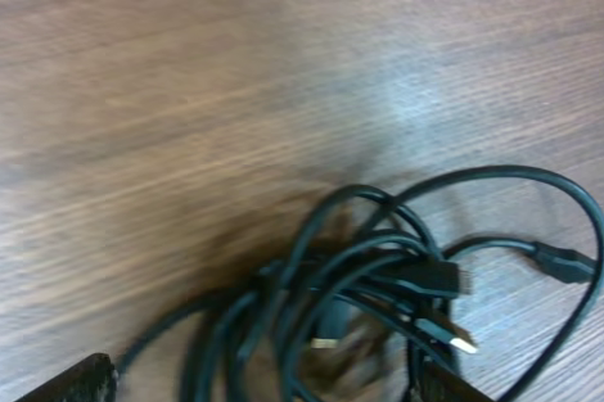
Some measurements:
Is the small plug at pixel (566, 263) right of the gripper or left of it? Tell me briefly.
Easy: right.

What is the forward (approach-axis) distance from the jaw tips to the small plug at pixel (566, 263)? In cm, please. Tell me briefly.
13.1 centimetres along the approach axis.

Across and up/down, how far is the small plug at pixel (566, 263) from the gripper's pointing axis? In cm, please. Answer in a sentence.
It's 16.7 centimetres to the right and 4.6 centimetres down in the gripper's frame.

